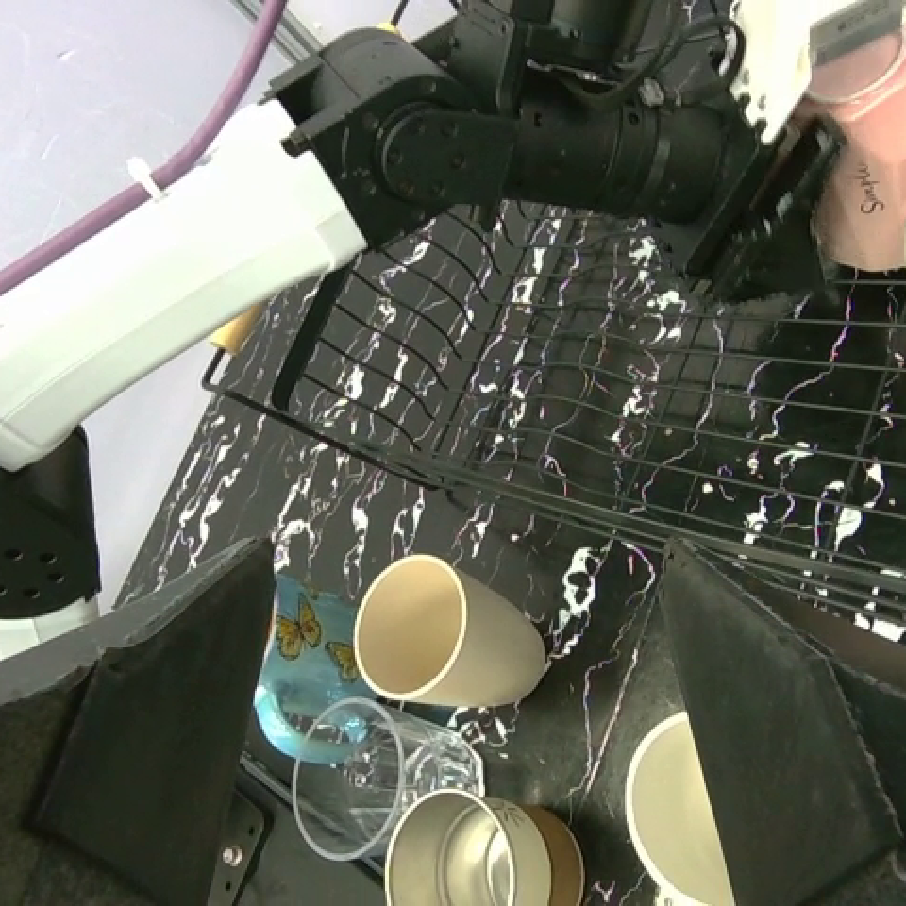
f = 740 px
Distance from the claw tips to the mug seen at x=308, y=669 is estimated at 0.353 metres.
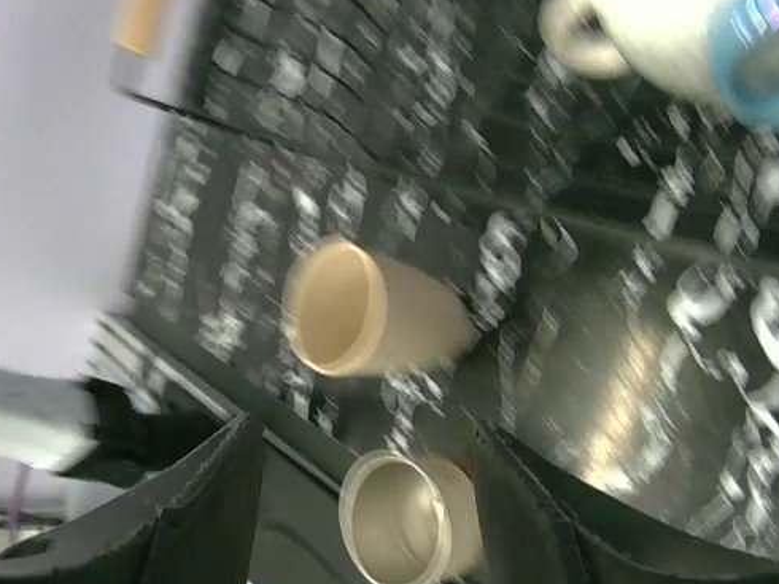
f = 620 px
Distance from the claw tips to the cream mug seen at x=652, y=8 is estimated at 0.226 metres.
